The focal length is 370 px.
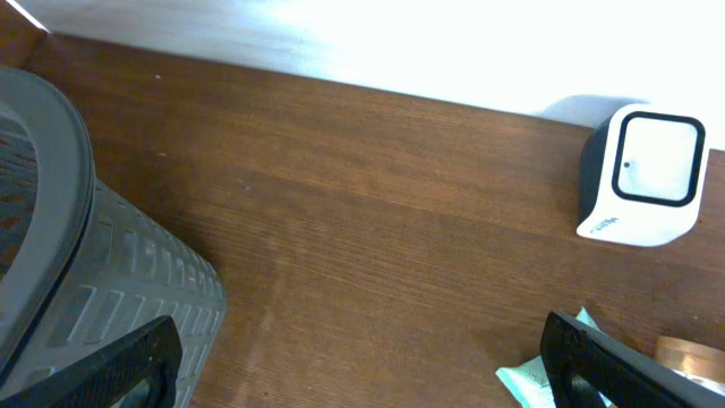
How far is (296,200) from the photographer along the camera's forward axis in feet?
1.44

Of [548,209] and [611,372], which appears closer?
[611,372]

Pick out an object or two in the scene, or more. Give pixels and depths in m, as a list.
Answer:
- grey basket (68,249): 0.143 m

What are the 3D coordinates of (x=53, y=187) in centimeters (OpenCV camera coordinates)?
(-12.7, -0.7, 14.9)

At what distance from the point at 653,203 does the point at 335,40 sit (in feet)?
1.20

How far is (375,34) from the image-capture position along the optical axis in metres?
0.40

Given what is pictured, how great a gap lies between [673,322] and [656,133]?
0.628ft

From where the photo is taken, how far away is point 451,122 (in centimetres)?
46.1

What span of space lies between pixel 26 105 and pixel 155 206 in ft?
0.99

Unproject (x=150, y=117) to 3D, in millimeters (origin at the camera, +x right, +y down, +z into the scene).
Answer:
(-287, -118, 490)

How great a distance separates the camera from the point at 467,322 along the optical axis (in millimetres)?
380

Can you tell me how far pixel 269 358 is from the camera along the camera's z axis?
0.38 metres

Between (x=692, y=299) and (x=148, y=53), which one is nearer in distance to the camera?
(x=692, y=299)

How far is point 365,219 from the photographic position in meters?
0.42

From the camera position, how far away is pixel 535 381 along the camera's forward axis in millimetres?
332

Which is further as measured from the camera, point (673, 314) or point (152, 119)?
point (152, 119)

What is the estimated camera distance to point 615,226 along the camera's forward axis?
36.7 cm

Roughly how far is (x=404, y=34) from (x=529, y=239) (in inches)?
10.24
